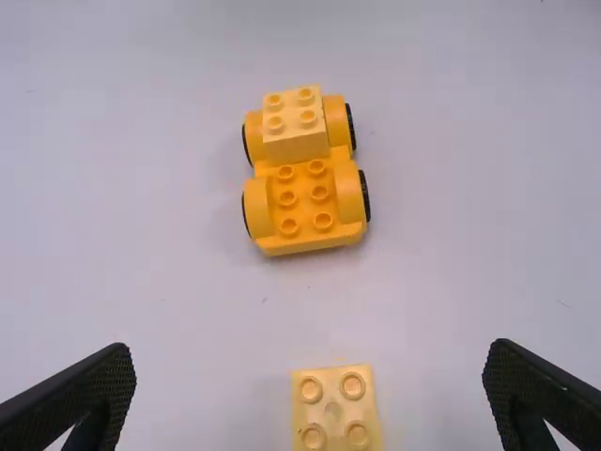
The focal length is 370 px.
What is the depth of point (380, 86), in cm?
23.9
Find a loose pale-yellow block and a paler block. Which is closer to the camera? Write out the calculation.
Loose pale-yellow block: pixel (333, 410), depth ≈ 13.3 cm
Paler block: pixel (296, 141), depth ≈ 17.7 cm
Depths: 13.3 < 17.7
Closer to the camera: loose pale-yellow block
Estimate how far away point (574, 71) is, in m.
0.220
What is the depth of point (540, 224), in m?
0.176
